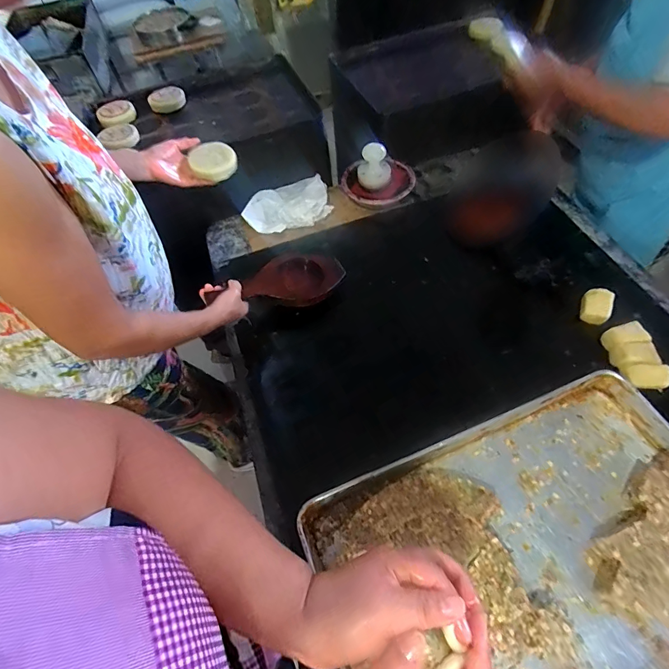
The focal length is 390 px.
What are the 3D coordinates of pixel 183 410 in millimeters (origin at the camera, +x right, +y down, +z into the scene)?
(-335, 168, 855)

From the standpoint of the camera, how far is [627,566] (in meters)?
0.519

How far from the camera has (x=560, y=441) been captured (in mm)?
658

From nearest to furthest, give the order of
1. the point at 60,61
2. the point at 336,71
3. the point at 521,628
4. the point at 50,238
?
the point at 50,238
the point at 521,628
the point at 336,71
the point at 60,61

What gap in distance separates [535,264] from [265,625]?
862mm

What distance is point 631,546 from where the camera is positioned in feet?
1.746

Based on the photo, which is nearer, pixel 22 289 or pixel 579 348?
pixel 22 289

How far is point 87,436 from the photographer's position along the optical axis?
0.904 feet

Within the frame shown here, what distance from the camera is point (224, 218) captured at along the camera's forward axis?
1009 millimetres

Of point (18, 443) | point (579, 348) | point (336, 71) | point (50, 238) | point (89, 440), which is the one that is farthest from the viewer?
point (336, 71)

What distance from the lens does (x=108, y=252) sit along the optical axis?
51.8 cm

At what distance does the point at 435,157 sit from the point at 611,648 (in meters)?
1.089

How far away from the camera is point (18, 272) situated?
413mm

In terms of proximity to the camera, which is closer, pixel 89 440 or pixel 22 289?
pixel 89 440

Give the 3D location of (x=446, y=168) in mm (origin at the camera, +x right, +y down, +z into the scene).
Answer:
(322, -474, 1105)

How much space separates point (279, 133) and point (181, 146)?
0.832ft

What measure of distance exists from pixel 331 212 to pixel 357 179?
0.109 meters

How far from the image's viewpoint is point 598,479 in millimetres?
626

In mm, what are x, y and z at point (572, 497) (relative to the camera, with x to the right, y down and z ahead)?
(382, 261, 617)

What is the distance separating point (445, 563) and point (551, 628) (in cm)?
31.9

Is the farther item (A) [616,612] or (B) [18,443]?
(A) [616,612]

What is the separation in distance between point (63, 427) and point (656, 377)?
2.805 ft

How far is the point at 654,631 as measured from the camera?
1.699 feet
